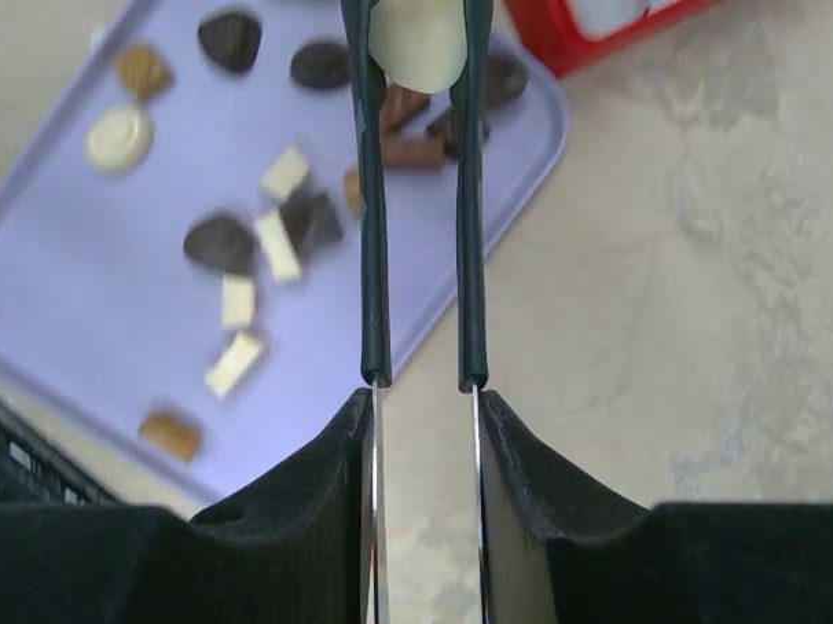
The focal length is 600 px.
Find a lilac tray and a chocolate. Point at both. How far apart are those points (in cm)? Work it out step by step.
Lilac tray: pixel (77, 305), depth ≈ 32.0 cm
Chocolate: pixel (231, 30), depth ≈ 29.7 cm
Difference in the image plane ≈ 16.4 cm
Depth difference = 32.0 - 29.7 = 2.3 cm
Total distance = √(difference in the image plane² + depth difference²) = √(16.4² + 2.3²) = 16.6 cm
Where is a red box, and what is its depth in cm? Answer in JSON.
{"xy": [554, 40], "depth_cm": 29.3}
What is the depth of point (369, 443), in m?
0.112
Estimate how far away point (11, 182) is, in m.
0.302
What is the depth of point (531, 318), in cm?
35.7
